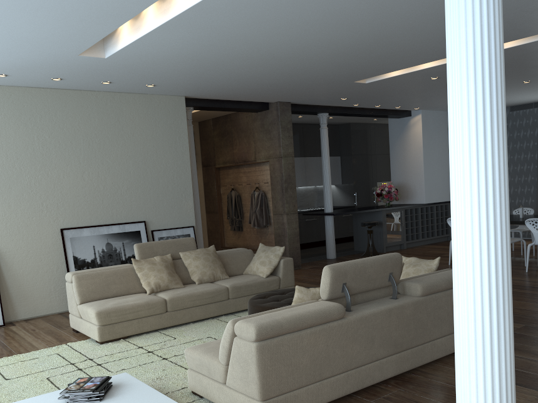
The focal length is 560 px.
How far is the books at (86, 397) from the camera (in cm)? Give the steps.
Edges: (66, 402), (112, 385)
Physical span ≈ 33.8 cm
Span in the image = √((112 - 66)² + (402 - 385)²) = 49 px
Distance = focal length × physical span / span in the image = 560 × 33.8 / 49 = 386.3 cm
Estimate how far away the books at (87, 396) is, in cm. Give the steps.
Edges: (66, 402), (109, 387)
Physical span ≈ 31.1 cm
Span in the image = √((109 - 66)² + (402 - 387)²) = 46 px
Distance = focal length × physical span / span in the image = 560 × 31.1 / 46 = 378.6 cm
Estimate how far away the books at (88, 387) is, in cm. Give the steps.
Edges: (62, 390), (107, 383)
Physical span ≈ 31.2 cm
Span in the image = √((107 - 62)² + (390 - 383)²) = 46 px
Distance = focal length × physical span / span in the image = 560 × 31.2 / 46 = 379.8 cm
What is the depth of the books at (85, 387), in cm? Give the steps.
Edges: (60, 395), (110, 377)
Physical span ≈ 36.5 cm
Span in the image = √((110 - 60)² + (395 - 377)²) = 53 px
Distance = focal length × physical span / span in the image = 560 × 36.5 / 53 = 385.7 cm
